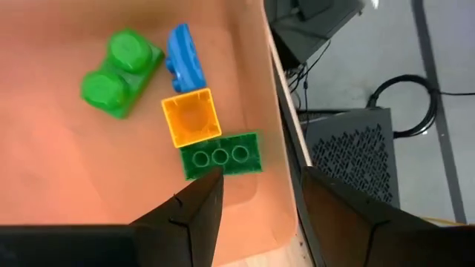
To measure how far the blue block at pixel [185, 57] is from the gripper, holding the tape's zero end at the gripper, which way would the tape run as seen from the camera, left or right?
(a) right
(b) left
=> b
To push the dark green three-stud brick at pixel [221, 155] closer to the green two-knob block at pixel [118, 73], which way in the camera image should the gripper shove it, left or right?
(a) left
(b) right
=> a
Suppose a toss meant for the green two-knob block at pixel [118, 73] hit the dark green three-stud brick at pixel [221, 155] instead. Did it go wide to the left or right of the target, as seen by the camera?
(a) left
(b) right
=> b
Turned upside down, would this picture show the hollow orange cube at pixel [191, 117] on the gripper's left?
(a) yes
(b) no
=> b
